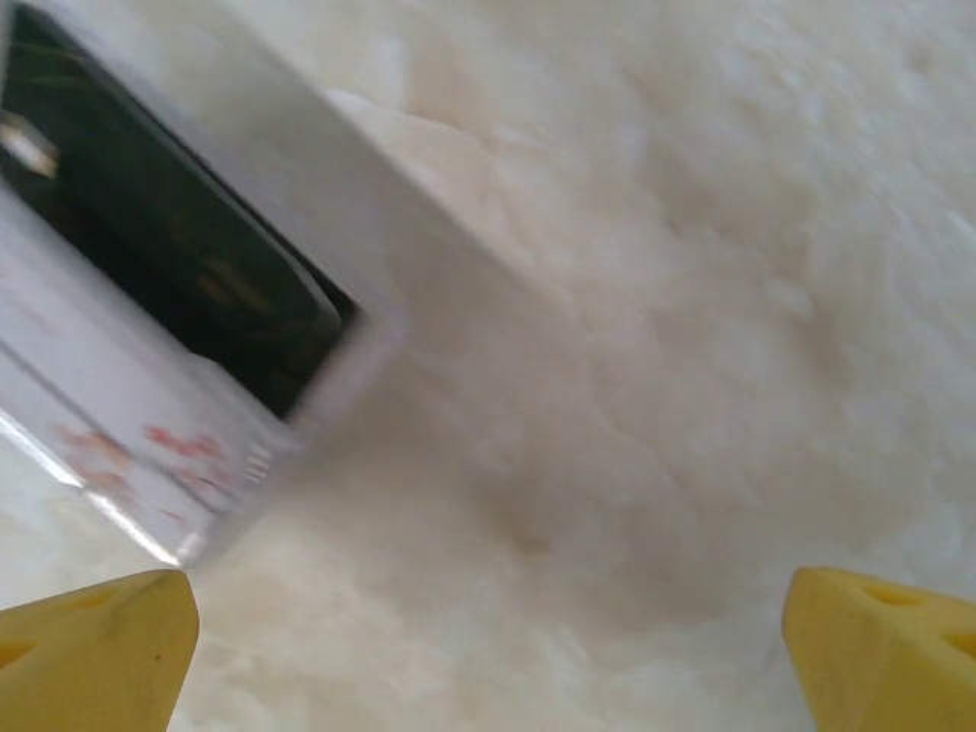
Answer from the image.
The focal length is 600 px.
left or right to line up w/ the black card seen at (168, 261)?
left
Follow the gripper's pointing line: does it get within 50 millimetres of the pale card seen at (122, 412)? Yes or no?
no
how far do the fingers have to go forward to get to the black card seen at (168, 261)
5.1 centimetres
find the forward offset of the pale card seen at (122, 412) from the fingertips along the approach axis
4.3 centimetres
